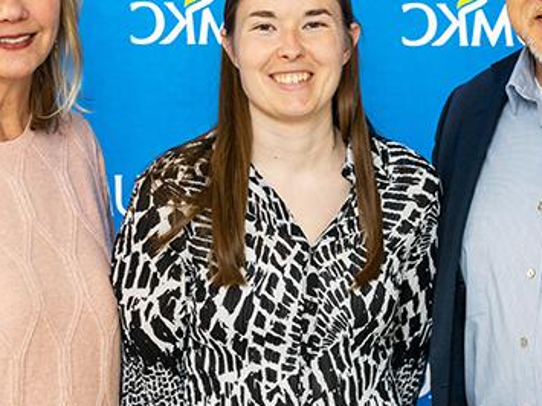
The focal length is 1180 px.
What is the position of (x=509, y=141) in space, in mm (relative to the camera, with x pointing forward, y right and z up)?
(2210, 448, 116)

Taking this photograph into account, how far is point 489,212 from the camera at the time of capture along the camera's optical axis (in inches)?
85.1

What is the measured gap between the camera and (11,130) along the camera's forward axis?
2.17 metres

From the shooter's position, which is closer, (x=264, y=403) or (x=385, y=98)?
(x=264, y=403)

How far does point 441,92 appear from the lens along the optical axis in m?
3.08

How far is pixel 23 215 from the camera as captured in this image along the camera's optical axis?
207 cm

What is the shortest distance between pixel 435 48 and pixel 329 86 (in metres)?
1.04

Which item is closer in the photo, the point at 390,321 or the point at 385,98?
the point at 390,321

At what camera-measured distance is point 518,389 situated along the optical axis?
2.07 meters

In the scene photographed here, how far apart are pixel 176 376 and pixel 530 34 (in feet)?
2.93

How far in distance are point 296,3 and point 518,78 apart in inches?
18.0

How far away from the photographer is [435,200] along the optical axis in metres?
2.20

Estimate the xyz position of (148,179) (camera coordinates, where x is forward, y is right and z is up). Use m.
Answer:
(2.12, -0.22, 0.04)

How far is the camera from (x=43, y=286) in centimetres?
204

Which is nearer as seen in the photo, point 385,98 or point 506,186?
point 506,186

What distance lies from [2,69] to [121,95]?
1048mm

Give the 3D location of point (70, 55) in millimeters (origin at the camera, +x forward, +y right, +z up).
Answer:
(2255, -378, 279)

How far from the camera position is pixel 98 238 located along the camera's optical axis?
2198 mm

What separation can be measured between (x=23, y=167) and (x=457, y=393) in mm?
889

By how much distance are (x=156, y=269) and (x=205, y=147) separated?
0.24 metres

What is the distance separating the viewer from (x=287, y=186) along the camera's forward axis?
211 cm
